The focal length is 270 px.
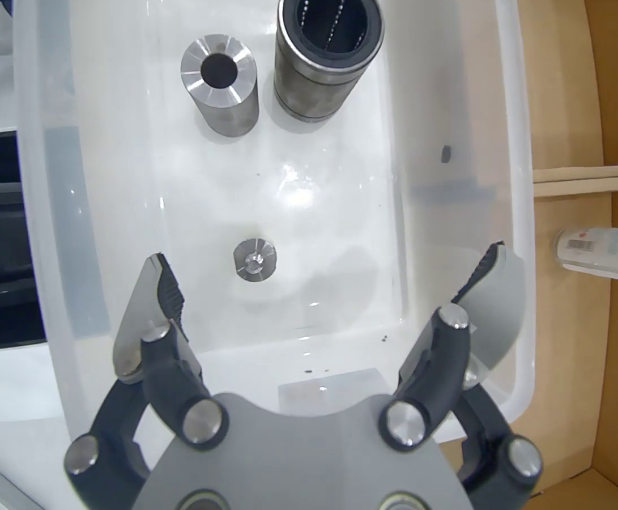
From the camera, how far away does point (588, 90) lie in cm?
21.2

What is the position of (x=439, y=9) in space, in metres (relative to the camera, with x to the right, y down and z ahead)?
(0.073, -0.137, 0.132)

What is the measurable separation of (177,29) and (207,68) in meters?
0.076

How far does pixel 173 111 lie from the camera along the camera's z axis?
0.571ft

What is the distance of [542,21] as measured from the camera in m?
0.197

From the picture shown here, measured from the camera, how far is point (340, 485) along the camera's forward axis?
0.168 ft

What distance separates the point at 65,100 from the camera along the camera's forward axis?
16.2cm

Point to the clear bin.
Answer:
(515, 173)

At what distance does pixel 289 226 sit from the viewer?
19.7 cm

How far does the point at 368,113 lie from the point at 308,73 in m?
0.084

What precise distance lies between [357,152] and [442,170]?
65 millimetres

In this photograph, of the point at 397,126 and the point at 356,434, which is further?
the point at 397,126

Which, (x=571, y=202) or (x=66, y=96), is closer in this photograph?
(x=66, y=96)

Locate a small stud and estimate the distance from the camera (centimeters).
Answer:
[255, 260], 15.0 centimeters

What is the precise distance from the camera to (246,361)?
0.667ft

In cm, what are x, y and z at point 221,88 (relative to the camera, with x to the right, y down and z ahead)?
(-4.6, -8.7, 13.4)

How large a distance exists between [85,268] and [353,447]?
0.206 metres

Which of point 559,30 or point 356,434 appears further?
point 559,30

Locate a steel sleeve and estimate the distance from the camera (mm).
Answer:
(222, 86), 134 mm

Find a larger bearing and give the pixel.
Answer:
(327, 45)

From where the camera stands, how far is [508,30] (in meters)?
0.100
